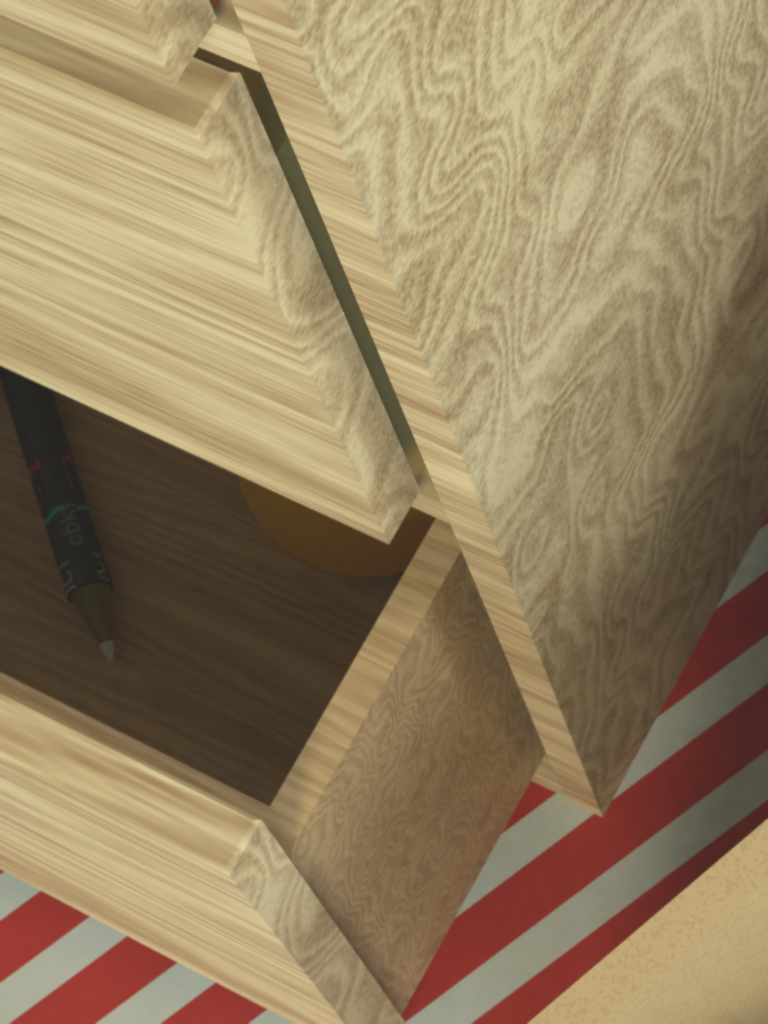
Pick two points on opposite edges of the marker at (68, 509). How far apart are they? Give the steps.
True span ≈ 1.1 cm
Endpoints: (42, 518), (87, 504)
Span in the image = √((87 − 42)² + (518 − 504)²) = 47 px
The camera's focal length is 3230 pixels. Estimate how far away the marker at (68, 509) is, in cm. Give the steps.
Depth = focal length × true span / span in the image = 3230 × 1.1 / 47 = 75.6 cm
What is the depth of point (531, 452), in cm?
60.4
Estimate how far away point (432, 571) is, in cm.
64.4
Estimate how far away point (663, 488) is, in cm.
69.3
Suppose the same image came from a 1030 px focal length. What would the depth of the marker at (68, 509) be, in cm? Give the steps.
Depth = focal length × true span / span in the image = 1030 × 1.1 / 47 = 24.1 cm
